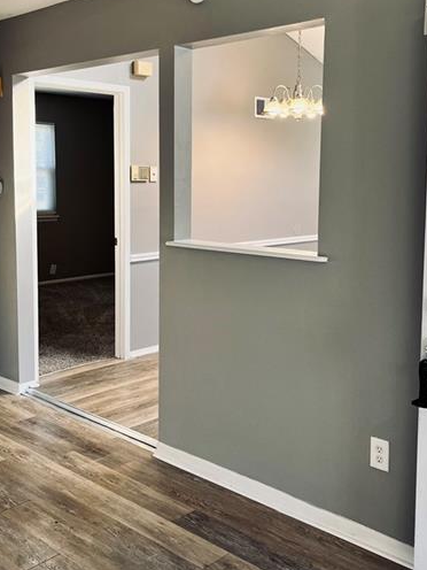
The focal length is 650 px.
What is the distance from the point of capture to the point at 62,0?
11.8ft

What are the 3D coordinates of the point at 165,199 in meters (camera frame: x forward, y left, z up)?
(3.25, 0.24, 0.43)

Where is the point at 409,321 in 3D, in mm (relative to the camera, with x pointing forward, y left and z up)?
(2408, -725, -132)

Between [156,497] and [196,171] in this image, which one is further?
[196,171]

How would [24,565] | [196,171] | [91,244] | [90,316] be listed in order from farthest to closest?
[91,244], [90,316], [196,171], [24,565]

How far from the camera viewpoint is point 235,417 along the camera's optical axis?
10.1 ft

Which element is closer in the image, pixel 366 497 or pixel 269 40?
pixel 366 497

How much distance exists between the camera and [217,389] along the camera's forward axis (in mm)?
3153

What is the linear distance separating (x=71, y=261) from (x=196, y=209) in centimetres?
399

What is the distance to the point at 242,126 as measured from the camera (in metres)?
5.23

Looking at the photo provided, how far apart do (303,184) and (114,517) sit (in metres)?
3.78

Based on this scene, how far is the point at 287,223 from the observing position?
227 inches

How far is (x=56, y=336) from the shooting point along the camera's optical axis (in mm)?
5877

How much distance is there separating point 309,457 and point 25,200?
2.57 meters

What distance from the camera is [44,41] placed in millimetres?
3820

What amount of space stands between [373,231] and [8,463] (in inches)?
86.3

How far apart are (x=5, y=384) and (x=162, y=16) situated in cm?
271

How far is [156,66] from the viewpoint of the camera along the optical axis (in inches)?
195

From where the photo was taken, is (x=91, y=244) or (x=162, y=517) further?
(x=91, y=244)

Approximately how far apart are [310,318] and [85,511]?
1.31 metres

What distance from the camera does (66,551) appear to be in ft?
8.58

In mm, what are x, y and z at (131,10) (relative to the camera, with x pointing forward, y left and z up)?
(3268, 426, 1421)

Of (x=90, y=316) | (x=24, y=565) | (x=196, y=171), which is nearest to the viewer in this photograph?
(x=24, y=565)
